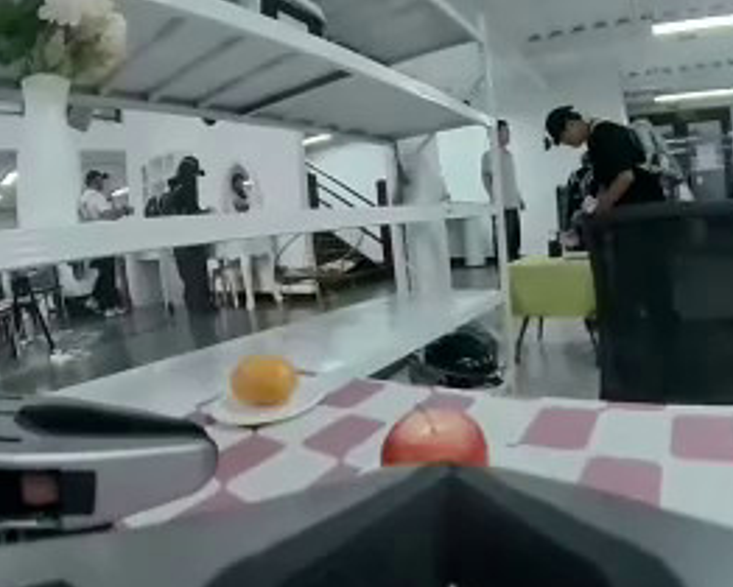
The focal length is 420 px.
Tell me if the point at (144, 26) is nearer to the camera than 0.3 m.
no
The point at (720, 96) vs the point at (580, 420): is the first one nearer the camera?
no
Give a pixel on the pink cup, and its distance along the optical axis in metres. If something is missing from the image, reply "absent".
absent
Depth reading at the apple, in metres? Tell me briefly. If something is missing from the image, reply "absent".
Roughly 0.28 m.
